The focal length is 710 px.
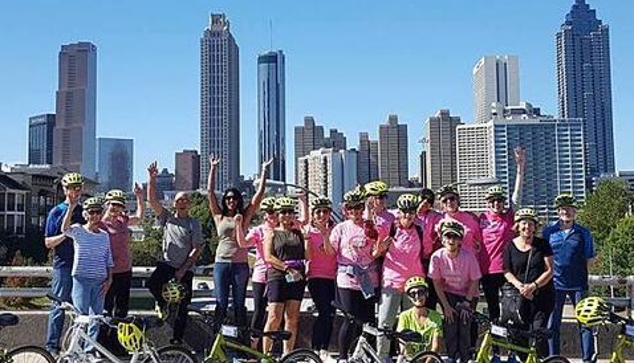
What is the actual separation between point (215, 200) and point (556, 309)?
13.7ft

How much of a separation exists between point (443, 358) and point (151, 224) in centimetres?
6904

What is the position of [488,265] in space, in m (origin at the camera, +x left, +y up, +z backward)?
(-1.97, -0.97, -8.13)

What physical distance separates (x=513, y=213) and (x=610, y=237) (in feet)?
176

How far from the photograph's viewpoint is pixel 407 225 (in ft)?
25.3

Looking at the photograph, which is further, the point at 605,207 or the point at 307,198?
the point at 605,207

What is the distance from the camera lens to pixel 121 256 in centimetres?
849

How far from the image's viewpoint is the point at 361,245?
780 centimetres

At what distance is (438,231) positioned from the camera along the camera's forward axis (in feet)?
26.2

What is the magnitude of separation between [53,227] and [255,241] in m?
2.27

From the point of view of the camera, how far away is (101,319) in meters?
6.47

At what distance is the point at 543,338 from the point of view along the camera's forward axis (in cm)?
687

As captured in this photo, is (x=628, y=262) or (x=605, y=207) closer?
(x=628, y=262)

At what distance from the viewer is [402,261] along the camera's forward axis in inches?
300

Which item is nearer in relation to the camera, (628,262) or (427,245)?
(427,245)

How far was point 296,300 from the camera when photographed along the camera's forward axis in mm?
8055

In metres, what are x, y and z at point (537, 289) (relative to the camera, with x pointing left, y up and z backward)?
(-2.39, -1.17, -7.66)

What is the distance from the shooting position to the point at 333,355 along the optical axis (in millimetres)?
8488

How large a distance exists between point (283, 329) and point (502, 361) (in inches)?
99.3

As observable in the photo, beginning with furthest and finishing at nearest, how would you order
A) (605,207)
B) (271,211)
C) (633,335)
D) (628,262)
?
(605,207) > (628,262) > (271,211) > (633,335)

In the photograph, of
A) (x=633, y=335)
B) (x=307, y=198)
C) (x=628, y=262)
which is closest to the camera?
(x=633, y=335)

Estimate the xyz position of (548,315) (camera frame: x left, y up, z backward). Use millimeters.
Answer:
(-2558, -1489, -7803)

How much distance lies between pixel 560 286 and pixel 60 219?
5.76m
